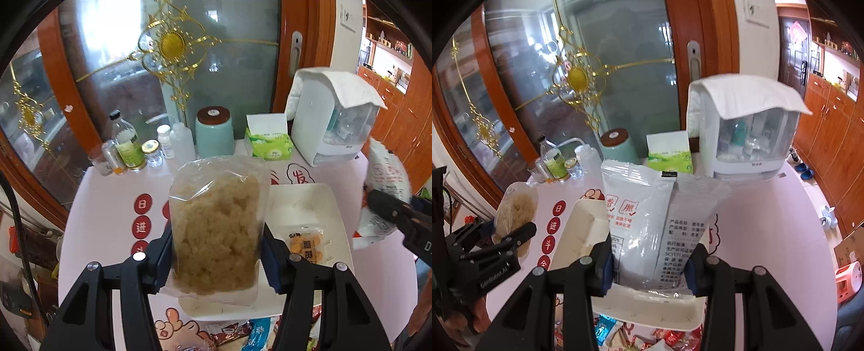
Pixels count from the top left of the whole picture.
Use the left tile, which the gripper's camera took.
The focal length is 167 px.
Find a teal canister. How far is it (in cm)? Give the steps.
Pixel: (214, 132)
Edges: (195, 133), (233, 129)
Size in pixels = √((233 − 195)² + (133 − 129)²) = 38 px
True size ≈ 10.1 cm
Depth = focal length × true size ÷ size in pixels = 167 × 10.1 ÷ 38 = 44.4 cm
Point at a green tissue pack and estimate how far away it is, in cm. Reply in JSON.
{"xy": [270, 142], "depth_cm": 43.2}
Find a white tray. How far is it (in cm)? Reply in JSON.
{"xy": [302, 196], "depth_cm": 34.1}
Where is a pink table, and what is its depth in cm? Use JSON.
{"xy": [107, 205], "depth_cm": 40.6}
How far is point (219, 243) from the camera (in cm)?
9.1
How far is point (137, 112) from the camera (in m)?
0.43
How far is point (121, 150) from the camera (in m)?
0.40
